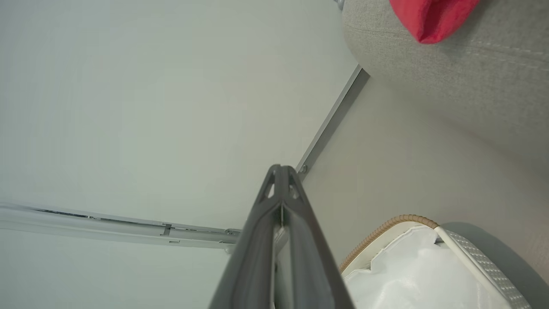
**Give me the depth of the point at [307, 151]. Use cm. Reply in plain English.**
The estimated depth of the point at [307, 151] from the camera is 85.6 cm.

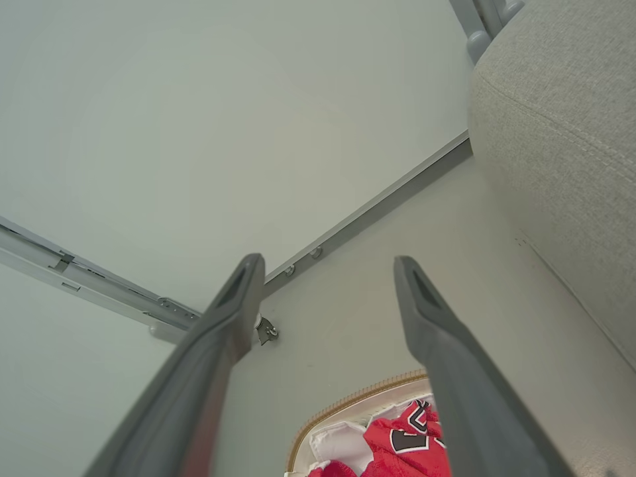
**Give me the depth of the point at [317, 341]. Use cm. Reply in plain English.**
The estimated depth of the point at [317, 341] from the camera is 77.7 cm.

